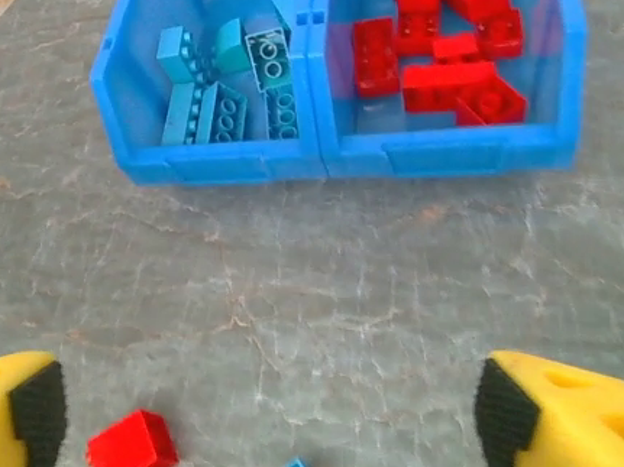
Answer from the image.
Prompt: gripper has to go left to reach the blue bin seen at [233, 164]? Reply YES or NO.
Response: YES.

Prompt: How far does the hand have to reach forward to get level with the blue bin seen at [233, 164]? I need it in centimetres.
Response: Approx. 28.6 centimetres.

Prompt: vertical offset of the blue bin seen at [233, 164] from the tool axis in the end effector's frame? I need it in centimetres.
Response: Down 10.0 centimetres.

